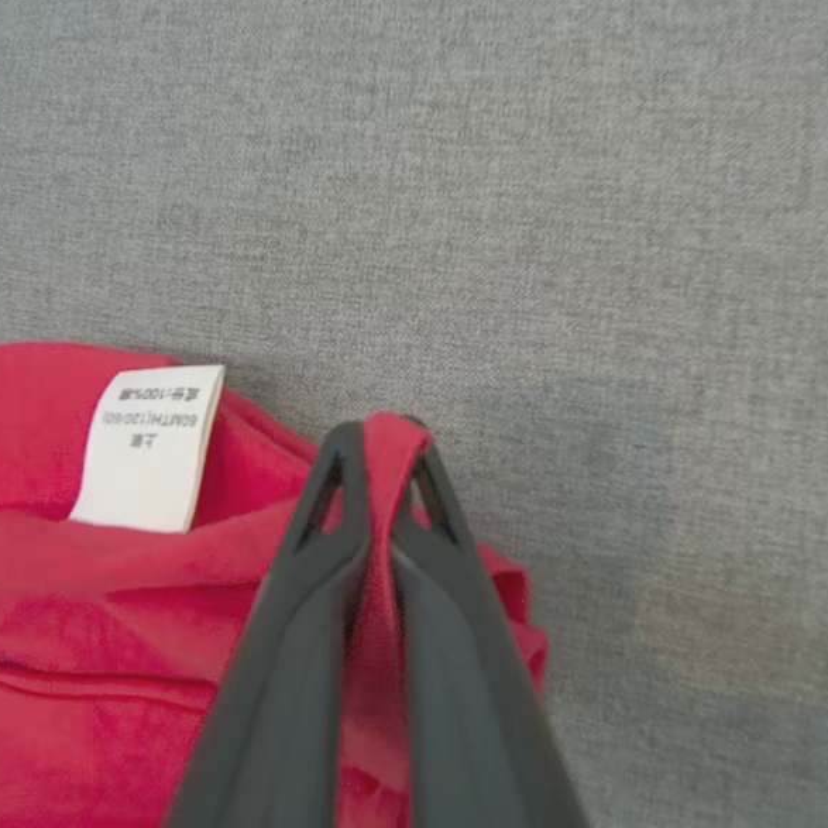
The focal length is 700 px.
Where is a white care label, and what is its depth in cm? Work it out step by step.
Pixel: (150, 447)
Edges: (129, 528), (165, 367)
Size in the image = √((165 - 129)² + (528 - 367)²) = 165 px
Actual size ≈ 2.9 cm
Depth = focal length × actual size / size in the image = 700 × 2.9 / 165 = 12.3 cm
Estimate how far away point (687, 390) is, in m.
0.124
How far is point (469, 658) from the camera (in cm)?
6.2
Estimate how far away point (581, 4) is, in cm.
14.1
